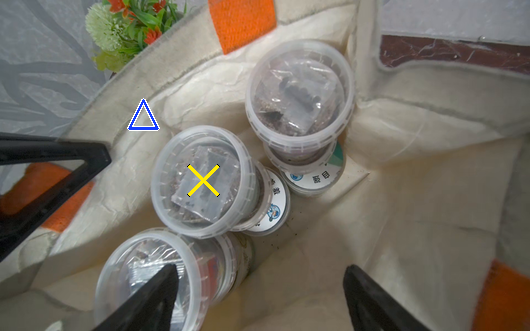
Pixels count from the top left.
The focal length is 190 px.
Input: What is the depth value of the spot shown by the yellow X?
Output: About 12.4 centimetres.
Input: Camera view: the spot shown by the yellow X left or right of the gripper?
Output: Left, judging by the image.
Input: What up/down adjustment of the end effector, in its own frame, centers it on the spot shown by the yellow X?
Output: 2.5 centimetres up in the tool frame.
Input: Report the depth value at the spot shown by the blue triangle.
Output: The depth is 14.7 centimetres.
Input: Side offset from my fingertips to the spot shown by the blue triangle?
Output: It's 9.3 centimetres left.
